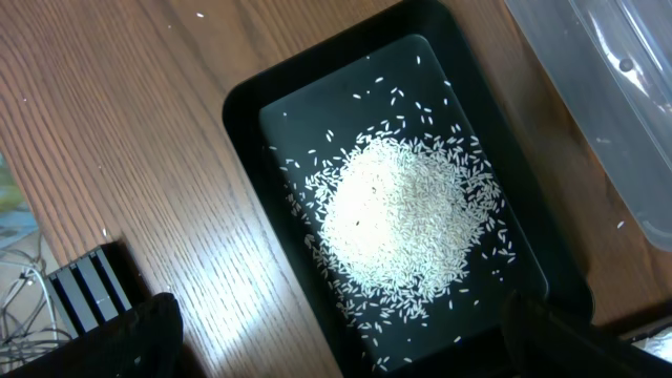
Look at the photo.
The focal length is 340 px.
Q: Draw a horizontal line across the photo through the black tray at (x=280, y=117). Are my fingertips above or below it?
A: Below
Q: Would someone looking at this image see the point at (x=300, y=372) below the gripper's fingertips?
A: Yes
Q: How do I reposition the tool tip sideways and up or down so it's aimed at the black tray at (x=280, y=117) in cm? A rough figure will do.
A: Left: 5 cm and up: 0 cm
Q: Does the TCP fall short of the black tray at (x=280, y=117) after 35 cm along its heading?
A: No
